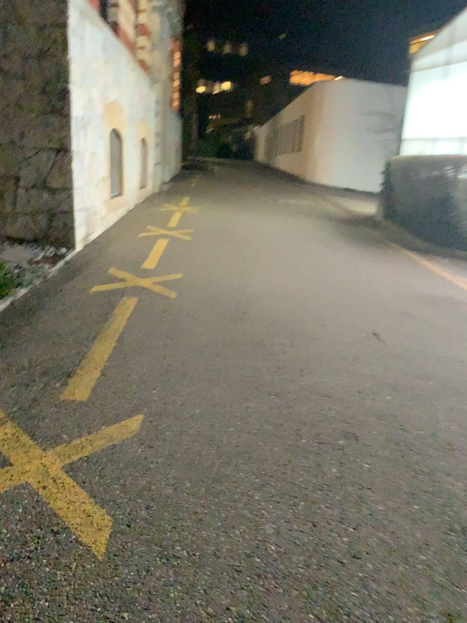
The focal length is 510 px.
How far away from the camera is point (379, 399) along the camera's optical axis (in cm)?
320

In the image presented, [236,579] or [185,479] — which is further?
[185,479]

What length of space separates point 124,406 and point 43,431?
46 centimetres

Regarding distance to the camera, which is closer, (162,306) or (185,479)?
(185,479)

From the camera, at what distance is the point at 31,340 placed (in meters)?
3.62

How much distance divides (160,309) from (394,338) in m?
2.00

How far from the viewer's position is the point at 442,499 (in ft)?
7.49

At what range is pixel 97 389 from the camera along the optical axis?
9.90 ft

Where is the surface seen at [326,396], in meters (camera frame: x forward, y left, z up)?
(3.18, -0.58, -0.57)

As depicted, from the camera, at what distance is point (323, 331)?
4312 millimetres

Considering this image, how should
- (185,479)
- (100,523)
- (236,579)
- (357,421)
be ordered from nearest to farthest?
(236,579) → (100,523) → (185,479) → (357,421)

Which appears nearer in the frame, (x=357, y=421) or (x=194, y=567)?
(x=194, y=567)

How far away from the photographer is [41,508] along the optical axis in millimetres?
2021

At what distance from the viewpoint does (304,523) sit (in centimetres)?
206

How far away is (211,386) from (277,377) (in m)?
0.48

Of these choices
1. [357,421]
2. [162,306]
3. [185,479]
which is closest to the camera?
[185,479]

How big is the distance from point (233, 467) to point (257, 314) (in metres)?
2.29

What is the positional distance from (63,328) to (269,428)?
1.92m

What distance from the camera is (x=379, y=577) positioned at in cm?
183

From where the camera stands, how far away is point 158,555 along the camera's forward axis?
1843mm

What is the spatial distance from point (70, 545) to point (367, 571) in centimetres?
107

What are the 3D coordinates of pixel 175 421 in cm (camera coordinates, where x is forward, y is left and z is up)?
(275, 31, -62)

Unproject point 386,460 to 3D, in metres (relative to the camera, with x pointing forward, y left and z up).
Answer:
(2.55, -0.77, -0.77)
